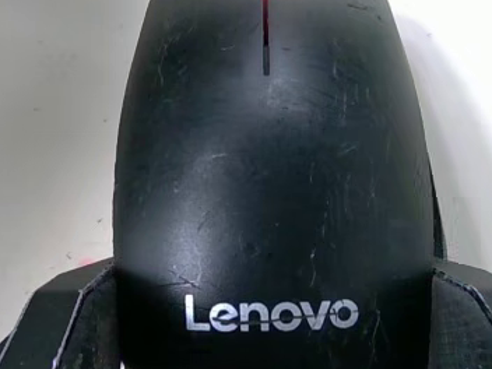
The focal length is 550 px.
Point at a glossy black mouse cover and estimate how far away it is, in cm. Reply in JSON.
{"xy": [273, 203], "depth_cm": 8.5}
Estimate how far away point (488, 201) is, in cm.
14.4
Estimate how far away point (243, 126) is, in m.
0.09
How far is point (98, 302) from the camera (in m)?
0.08
